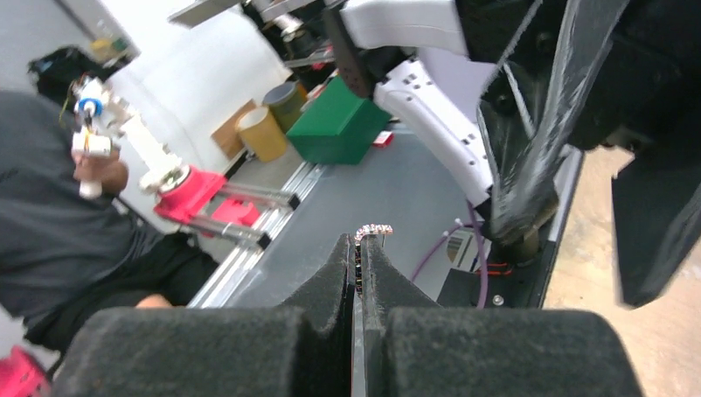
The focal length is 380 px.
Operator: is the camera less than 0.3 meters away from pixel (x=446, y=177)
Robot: No.
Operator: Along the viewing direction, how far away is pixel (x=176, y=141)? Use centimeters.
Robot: 253.6 centimeters.
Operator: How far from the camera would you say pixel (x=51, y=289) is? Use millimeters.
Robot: 834 millimeters.
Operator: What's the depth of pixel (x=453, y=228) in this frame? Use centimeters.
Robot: 61.1 centimeters.
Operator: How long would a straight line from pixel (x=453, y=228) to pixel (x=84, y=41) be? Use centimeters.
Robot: 261.8 centimeters.
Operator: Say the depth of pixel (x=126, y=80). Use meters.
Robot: 2.290 meters.
